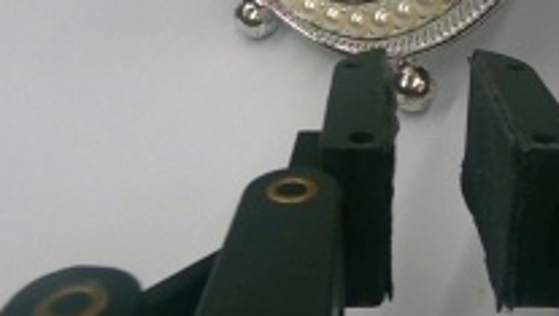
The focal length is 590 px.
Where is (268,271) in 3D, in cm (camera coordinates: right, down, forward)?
(-0.1, 1.2, 6.5)

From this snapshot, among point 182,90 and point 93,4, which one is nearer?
point 182,90

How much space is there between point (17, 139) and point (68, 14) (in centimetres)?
5.0

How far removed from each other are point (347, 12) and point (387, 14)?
0.046ft

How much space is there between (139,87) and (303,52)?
52mm

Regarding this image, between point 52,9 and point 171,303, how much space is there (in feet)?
0.577

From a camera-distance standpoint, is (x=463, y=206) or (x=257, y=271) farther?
(x=463, y=206)

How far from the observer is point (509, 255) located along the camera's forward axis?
79 millimetres

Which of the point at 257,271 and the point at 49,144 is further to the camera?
the point at 49,144

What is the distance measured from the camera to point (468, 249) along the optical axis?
0.421ft

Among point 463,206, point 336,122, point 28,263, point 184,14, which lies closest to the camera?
point 336,122

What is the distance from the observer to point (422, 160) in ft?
0.470

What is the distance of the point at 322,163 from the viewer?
81mm

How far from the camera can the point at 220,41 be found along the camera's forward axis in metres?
0.186

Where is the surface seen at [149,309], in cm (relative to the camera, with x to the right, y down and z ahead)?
(-1.4, 1.6, 6.9)

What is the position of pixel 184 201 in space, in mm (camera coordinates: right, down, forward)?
(-24, 11, 161)

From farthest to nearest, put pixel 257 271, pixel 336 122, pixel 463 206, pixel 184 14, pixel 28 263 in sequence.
pixel 184 14 → pixel 28 263 → pixel 463 206 → pixel 336 122 → pixel 257 271

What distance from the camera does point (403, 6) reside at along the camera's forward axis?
13.2cm

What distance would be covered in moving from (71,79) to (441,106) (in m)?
0.118

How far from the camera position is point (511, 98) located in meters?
0.085

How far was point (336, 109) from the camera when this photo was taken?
89mm

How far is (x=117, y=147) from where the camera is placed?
178 mm

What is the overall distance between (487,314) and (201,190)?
80mm
